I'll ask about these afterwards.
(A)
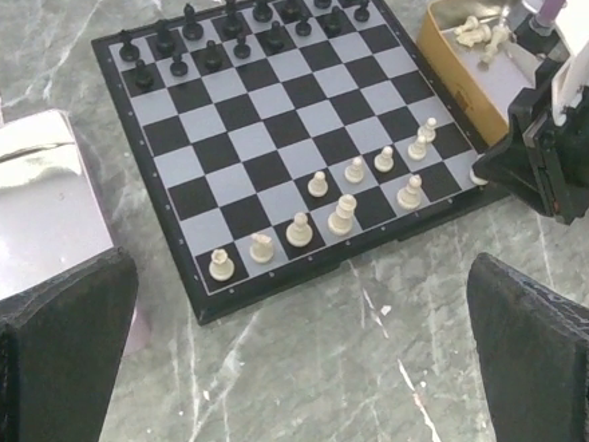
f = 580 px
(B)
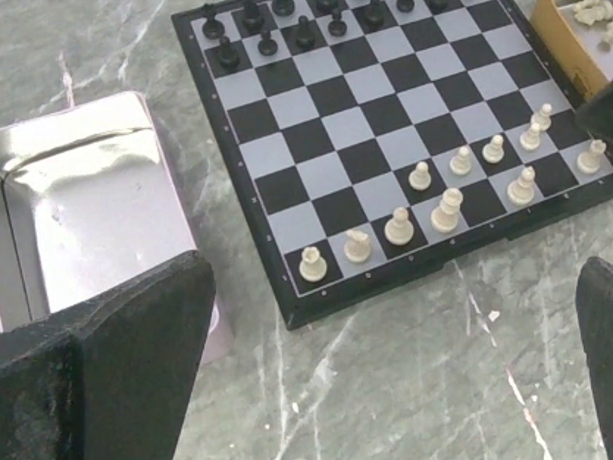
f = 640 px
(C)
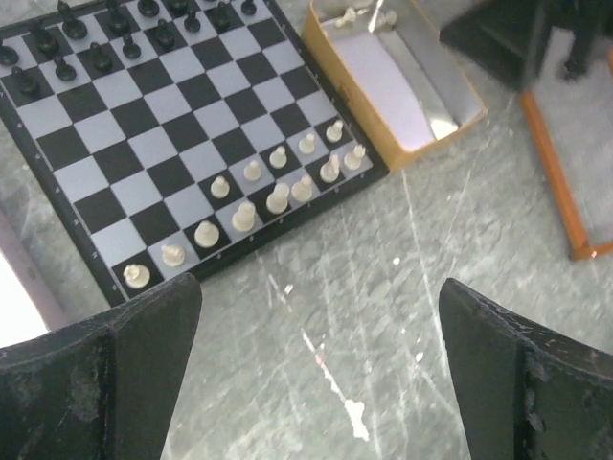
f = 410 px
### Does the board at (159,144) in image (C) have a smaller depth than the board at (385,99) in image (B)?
Yes.

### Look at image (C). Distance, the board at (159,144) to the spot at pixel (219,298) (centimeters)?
14.8cm.

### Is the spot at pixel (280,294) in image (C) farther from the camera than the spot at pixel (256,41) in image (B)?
No.

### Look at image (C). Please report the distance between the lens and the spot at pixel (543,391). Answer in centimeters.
7.1cm.

